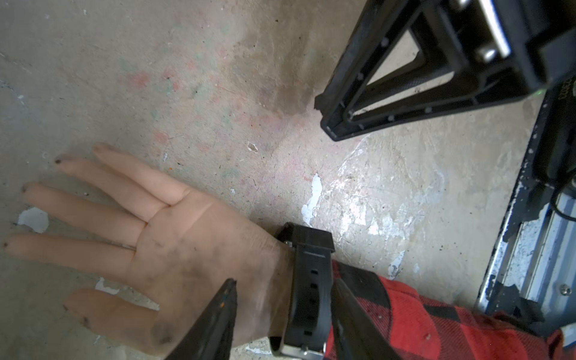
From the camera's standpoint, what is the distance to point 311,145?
18.0 centimetres

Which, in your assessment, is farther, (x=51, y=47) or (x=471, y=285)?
(x=471, y=285)

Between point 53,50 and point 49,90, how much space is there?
0.03 m

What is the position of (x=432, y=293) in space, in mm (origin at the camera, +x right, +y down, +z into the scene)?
(139, 103, 192)

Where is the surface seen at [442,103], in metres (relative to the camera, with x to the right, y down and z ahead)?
(0.070, -0.031, 0.090)

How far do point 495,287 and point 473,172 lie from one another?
0.11 metres

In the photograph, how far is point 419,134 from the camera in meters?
0.19

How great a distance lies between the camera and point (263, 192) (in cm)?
17.4

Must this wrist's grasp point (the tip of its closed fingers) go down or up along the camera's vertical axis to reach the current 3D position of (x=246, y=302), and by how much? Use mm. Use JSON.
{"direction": "down", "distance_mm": 18}

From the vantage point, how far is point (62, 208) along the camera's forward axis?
0.13 meters

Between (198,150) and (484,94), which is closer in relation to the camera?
(484,94)

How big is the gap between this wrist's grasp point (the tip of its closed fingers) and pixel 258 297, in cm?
3.2

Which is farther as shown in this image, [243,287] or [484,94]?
[243,287]

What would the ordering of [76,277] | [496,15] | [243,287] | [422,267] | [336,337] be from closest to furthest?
1. [496,15]
2. [336,337]
3. [243,287]
4. [76,277]
5. [422,267]

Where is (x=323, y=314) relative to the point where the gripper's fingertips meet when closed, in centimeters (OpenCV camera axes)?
(1.9, 1.6, 0.9)

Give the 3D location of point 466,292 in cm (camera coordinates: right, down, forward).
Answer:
(17.6, 10.6, 19.6)

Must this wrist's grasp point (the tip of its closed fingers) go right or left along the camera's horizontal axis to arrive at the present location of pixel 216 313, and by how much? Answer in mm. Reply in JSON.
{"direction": "left", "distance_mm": 25}

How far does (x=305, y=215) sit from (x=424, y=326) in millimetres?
104

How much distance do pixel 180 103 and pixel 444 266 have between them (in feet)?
0.91

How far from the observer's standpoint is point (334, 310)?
0.09m

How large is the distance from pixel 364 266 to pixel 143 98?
23.2 centimetres

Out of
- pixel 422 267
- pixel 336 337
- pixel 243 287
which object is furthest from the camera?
pixel 422 267

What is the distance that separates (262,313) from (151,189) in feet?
0.33

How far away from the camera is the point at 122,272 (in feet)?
0.41

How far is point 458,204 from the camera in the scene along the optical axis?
197 mm

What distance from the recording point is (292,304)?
0.10 meters

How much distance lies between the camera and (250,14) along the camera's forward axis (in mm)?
175
